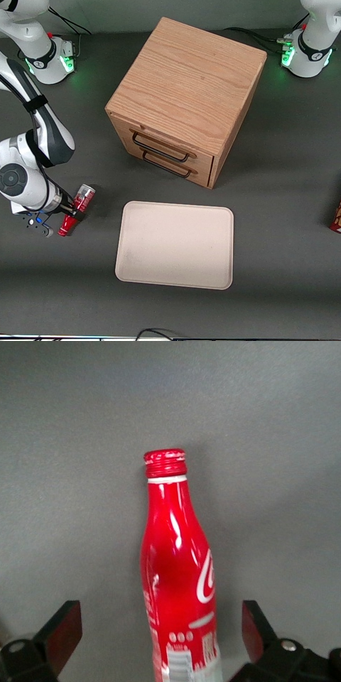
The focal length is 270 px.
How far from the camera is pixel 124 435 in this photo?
0.665 ft

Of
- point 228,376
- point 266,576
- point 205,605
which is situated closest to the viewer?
point 205,605

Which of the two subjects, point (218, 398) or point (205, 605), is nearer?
point (205, 605)

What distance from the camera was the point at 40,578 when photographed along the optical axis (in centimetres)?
21.7

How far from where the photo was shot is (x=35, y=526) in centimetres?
21.2

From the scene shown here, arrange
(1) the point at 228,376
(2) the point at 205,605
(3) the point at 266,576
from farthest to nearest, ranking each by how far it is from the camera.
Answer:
(3) the point at 266,576 > (1) the point at 228,376 > (2) the point at 205,605

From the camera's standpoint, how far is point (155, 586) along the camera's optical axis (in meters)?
0.171

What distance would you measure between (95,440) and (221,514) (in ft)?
0.361

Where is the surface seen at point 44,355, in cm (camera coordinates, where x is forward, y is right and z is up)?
(19.2, -8.9, 11.0)

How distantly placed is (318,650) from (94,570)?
0.196 meters

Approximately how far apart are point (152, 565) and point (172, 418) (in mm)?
107

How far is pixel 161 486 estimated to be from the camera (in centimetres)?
17.0

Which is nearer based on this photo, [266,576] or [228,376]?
[228,376]

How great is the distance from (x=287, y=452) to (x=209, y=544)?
91mm

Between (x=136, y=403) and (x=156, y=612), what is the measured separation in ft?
0.479

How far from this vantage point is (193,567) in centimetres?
16.9

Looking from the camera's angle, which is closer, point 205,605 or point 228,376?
point 205,605

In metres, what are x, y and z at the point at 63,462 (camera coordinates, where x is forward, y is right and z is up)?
(0.205, -0.080, 0.036)

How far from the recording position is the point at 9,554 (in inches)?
8.43

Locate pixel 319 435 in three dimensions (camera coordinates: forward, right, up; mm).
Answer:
(202, 112, 57)

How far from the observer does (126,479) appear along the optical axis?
207 millimetres

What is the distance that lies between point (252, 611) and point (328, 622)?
0.470ft

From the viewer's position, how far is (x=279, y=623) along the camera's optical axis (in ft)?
0.726
